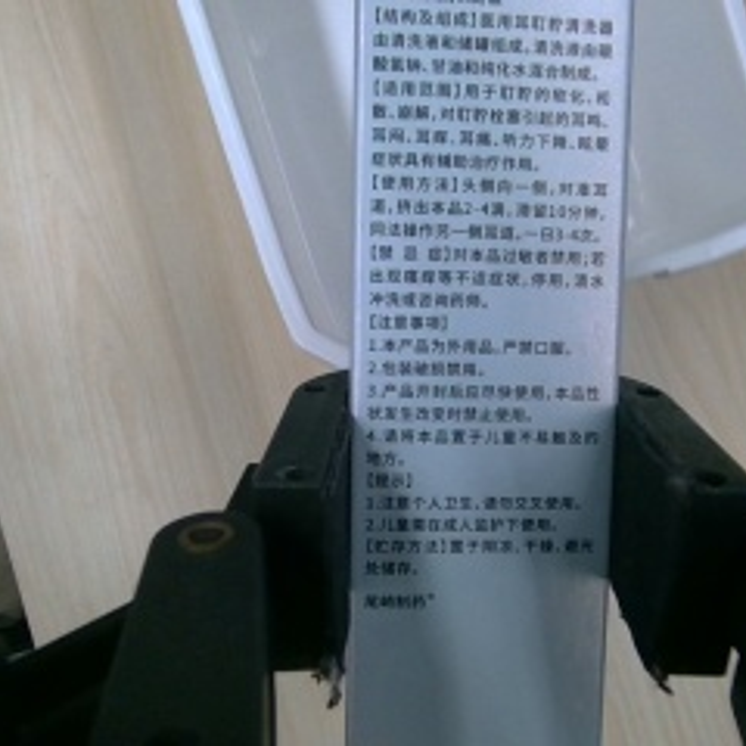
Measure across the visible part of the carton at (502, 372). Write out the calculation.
True span ~ 3.6 cm
Endpoints: (349, 370), (616, 375)
Span in pixels = sqrt((616 - 349)**2 + (375 - 370)**2) = 267 px
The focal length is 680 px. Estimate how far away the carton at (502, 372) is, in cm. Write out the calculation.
Distance = focal length * true span / span in pixels = 680 * 3.6 / 267 = 9.2 cm
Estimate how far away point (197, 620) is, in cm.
5.7
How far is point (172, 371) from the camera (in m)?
0.332
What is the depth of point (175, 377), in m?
0.332
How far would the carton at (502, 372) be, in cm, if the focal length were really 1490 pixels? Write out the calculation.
Distance = focal length * true span / span in pixels = 1490 * 3.6 / 267 = 20.1 cm
